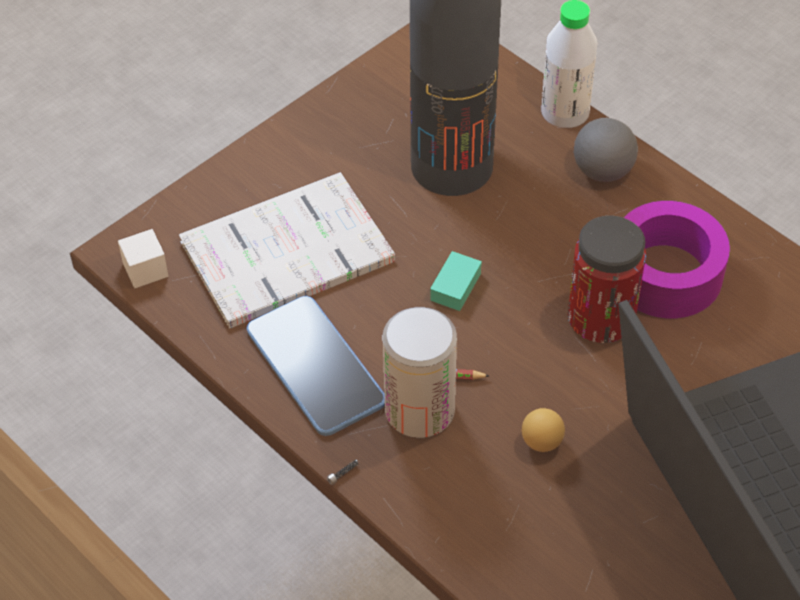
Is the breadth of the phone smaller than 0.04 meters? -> no
